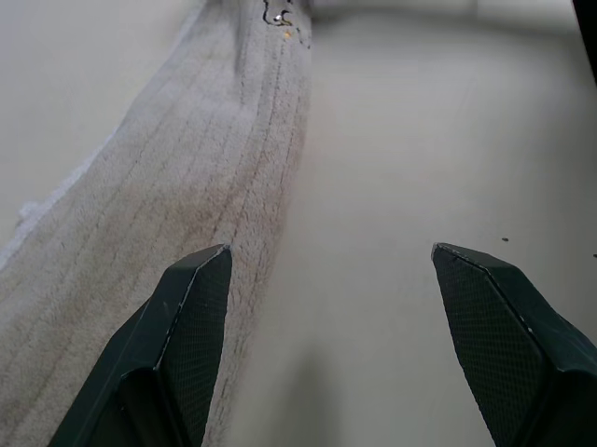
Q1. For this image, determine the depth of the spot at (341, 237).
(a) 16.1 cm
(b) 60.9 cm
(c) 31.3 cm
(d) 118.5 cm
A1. (a) 16.1 cm

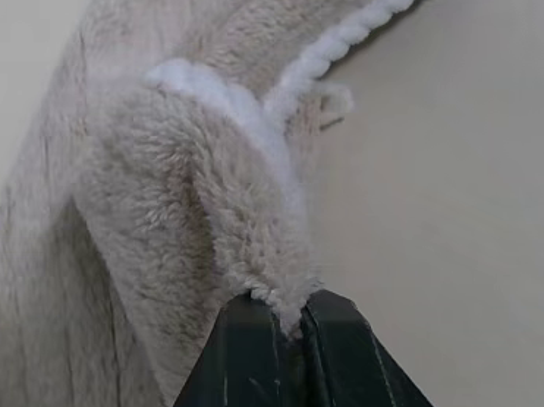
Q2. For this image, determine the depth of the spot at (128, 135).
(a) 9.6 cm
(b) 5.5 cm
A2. (a) 9.6 cm

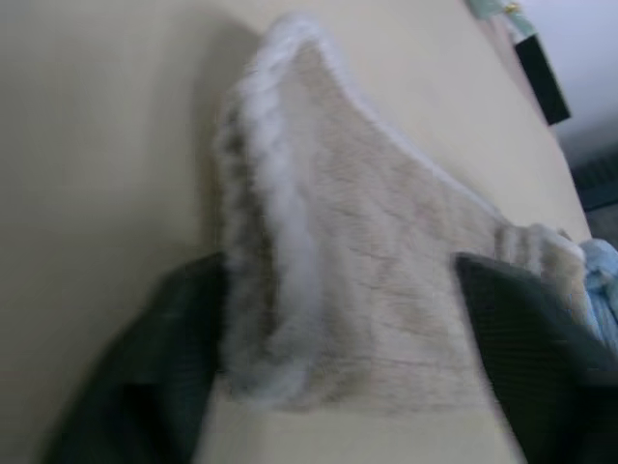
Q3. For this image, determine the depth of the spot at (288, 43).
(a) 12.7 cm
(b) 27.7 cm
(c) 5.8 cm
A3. (a) 12.7 cm

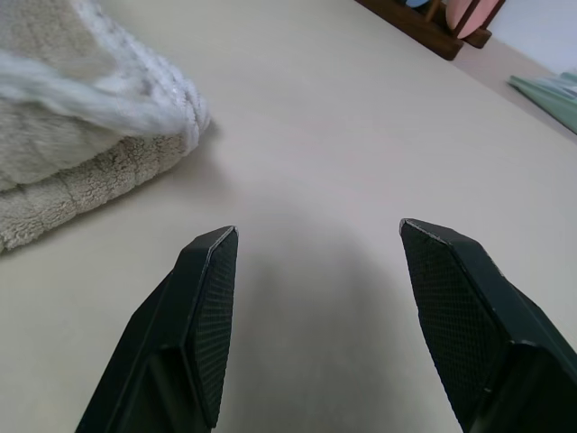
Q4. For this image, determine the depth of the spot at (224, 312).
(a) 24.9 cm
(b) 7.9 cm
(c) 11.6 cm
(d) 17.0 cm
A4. (b) 7.9 cm

